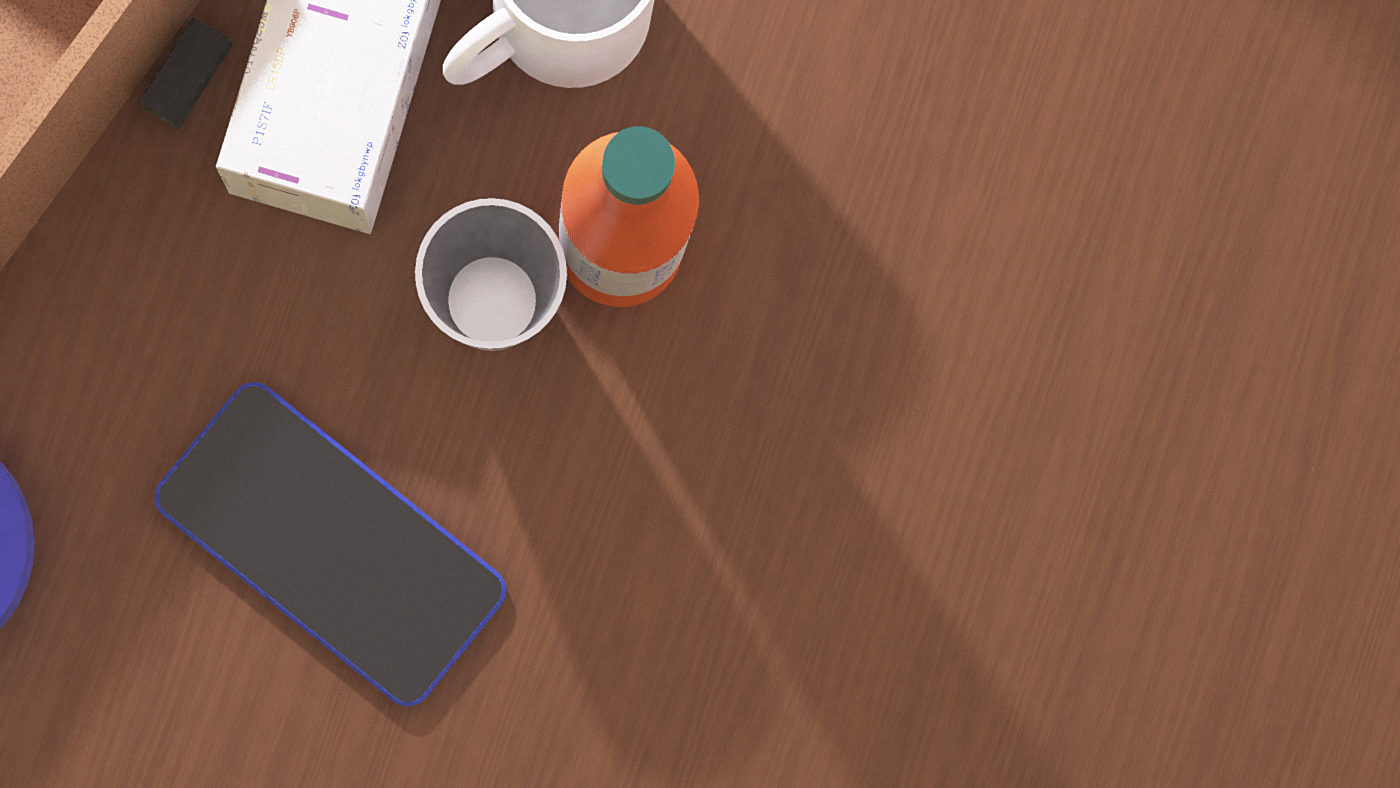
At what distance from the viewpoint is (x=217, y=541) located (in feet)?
5.20

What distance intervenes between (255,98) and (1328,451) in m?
0.54

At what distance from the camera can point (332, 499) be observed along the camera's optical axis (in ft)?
5.22

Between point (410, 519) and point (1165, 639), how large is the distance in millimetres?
364

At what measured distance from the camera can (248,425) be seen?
1592 millimetres

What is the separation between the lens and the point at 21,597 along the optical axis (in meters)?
1.58

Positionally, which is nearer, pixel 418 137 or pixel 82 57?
pixel 82 57

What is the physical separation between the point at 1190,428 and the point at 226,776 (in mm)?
487

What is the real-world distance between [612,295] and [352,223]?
0.421 feet

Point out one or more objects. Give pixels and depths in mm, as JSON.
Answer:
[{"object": "phone", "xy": [330, 544], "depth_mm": 1588}, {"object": "cup", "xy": [491, 273], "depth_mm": 1610}]

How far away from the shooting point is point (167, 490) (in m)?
1.59

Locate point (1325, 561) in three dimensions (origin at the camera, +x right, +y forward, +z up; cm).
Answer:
(30.0, 162.2, -8.0)

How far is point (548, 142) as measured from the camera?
162.2 cm

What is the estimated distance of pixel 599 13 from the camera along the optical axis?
1.63 meters

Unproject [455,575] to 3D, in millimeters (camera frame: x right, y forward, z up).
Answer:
(-115, 1590, -85)

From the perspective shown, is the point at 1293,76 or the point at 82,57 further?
the point at 1293,76

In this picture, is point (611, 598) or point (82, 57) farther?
point (611, 598)

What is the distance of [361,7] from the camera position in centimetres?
154.8
